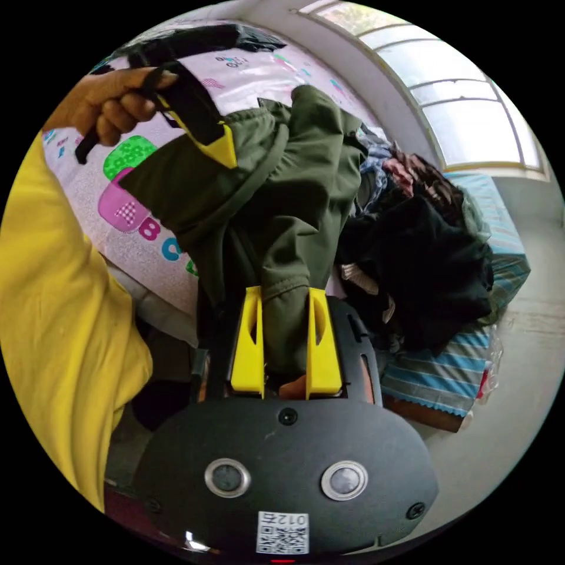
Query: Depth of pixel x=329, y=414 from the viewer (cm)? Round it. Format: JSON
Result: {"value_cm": 4}
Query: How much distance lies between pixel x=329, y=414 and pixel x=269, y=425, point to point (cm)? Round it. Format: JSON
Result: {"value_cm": 2}
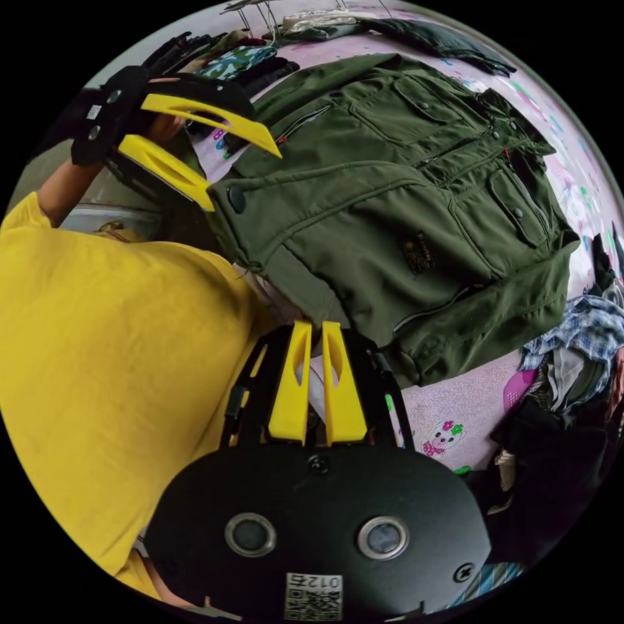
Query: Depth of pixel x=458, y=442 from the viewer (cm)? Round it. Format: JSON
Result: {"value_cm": 27}
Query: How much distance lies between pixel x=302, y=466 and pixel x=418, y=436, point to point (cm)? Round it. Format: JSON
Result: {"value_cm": 39}
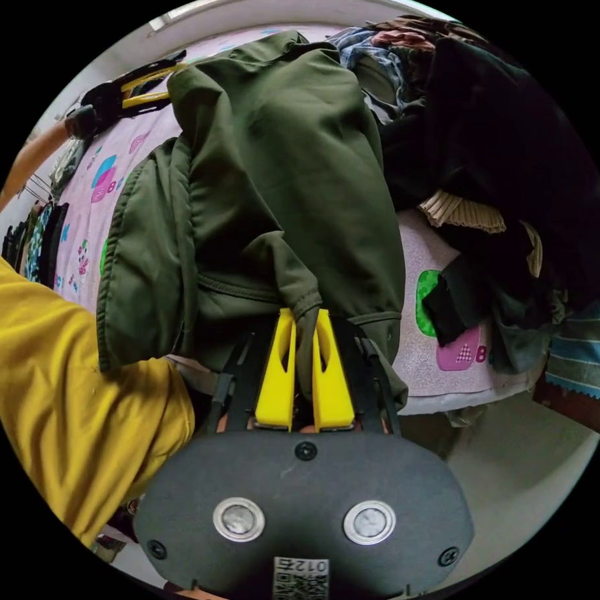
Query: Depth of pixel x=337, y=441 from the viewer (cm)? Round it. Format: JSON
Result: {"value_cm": 4}
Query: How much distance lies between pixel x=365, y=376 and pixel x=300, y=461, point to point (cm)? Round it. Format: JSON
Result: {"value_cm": 4}
